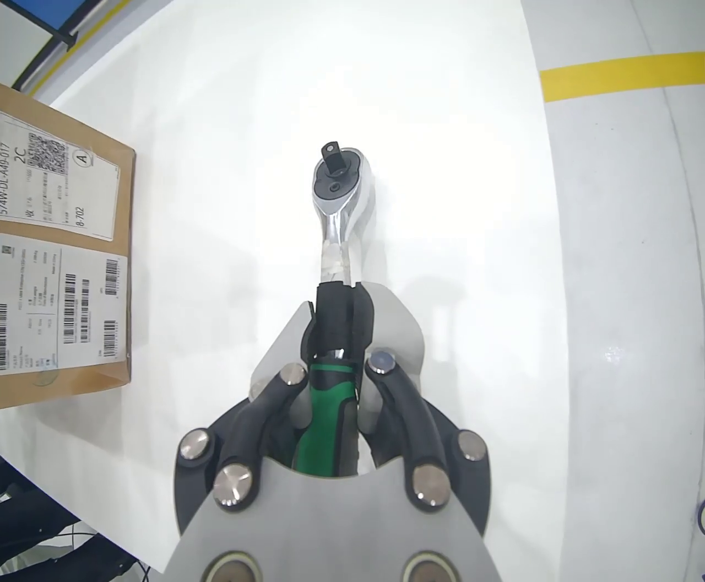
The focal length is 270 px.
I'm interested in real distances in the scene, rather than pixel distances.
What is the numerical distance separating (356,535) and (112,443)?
0.332m

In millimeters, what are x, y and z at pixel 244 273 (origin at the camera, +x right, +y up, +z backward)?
(-74, 15, -212)

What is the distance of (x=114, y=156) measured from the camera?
25.0 cm

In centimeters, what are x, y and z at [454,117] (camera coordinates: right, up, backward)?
(7.0, 10.6, -15.5)

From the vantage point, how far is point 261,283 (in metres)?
0.206

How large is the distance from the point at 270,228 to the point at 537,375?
0.193 m

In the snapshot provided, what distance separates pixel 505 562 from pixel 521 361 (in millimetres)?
108

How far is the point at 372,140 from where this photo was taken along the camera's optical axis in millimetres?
175

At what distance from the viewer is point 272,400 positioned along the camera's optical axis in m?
0.077

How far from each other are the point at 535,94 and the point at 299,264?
0.577ft

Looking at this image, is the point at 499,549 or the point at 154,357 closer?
the point at 499,549

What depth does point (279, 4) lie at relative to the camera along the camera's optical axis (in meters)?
0.210

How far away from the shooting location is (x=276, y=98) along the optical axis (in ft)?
0.677

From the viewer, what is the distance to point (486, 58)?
0.148 meters

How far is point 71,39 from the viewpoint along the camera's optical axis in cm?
177.2

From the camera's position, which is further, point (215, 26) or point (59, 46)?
point (59, 46)

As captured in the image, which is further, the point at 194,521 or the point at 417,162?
the point at 417,162
